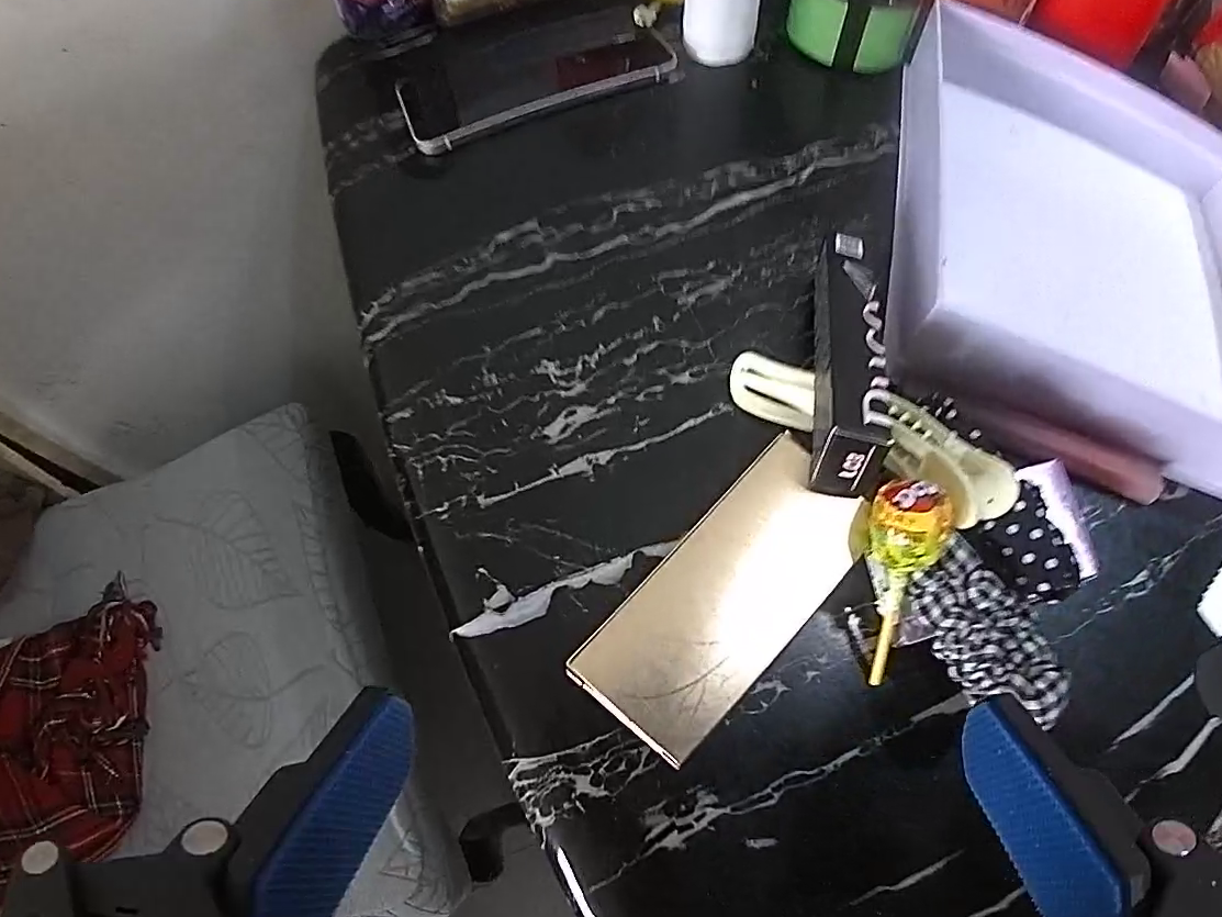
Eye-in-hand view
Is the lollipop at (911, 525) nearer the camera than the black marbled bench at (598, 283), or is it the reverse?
lollipop
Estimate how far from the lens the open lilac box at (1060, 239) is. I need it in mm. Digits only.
289
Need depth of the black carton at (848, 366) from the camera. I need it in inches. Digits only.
8.0
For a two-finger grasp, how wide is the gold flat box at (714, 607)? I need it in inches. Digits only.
1.7
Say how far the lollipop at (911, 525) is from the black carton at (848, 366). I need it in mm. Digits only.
55
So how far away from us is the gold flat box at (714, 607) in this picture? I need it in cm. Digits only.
19.4
